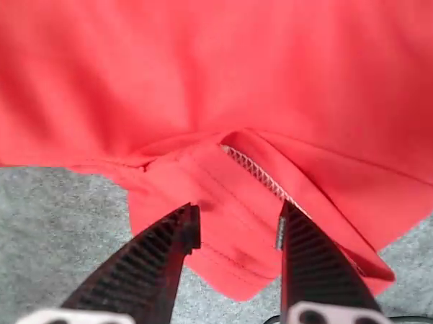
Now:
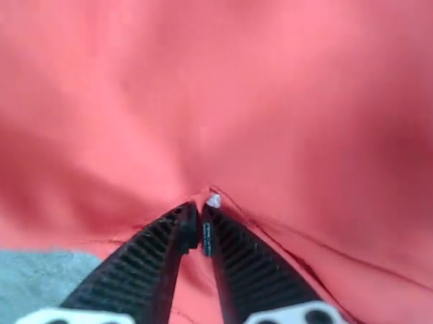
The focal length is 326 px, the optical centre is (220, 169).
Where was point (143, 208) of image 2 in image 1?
[140, 136]
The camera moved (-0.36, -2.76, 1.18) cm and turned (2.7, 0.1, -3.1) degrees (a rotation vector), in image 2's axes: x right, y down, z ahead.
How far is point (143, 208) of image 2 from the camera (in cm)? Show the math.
Same point in image 1: (140, 136)
Lens distortion: small
Without the rotation = (140, 136) rotated by (-2.7, -0.1, 3.1) degrees = (141, 147)
Shift in y = 147 - 208 = -61 px
Pixels from centre = 147 - 169 = -22 px
Depth = (focal length * move down - pixels from centre * move ahead) / shift = (326 * (-2.76) - (-22) * 1.18) / (-61) = (-899.76 - (-25.96)) / (-61) = -873.8 / (-61) = 14.3 cm
